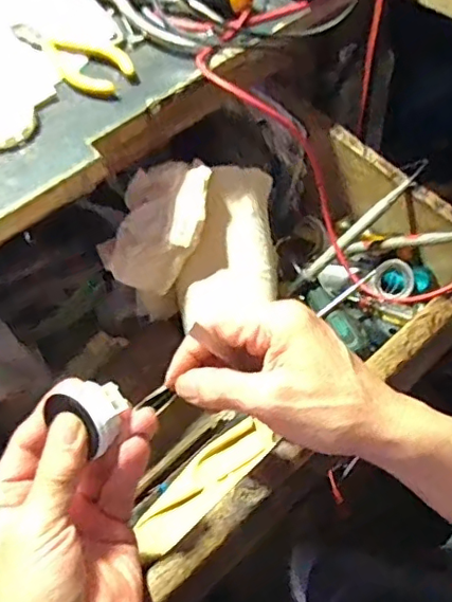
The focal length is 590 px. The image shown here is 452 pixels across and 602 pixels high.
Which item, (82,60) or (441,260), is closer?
(82,60)

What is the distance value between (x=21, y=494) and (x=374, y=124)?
525 mm

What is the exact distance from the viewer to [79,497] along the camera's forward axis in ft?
1.05

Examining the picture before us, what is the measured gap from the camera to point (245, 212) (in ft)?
1.56

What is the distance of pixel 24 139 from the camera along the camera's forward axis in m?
0.40

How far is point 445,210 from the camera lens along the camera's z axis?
0.47 m

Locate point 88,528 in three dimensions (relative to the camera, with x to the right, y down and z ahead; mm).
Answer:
(-76, 126, 319)

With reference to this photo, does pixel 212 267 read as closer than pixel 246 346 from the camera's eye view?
No

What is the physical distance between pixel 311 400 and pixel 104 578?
0.14 meters

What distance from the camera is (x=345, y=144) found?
1.668 ft

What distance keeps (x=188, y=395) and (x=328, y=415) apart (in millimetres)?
84

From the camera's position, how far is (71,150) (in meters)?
0.39

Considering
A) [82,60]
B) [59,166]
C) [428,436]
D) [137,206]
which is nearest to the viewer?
[428,436]

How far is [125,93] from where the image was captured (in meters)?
0.42

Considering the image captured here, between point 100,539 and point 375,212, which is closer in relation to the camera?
point 100,539

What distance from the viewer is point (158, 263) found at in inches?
18.02

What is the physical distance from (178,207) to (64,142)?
90 mm

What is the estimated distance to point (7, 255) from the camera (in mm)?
501

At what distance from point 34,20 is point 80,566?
37.5cm

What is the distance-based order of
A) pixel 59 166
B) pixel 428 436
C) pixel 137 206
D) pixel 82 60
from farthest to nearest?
pixel 137 206 > pixel 82 60 > pixel 59 166 > pixel 428 436

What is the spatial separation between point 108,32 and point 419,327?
29.9 cm

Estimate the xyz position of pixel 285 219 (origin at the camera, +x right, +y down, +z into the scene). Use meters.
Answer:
(0.057, -0.074, 0.573)

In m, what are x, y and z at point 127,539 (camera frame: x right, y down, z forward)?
(-0.055, 0.135, 0.324)
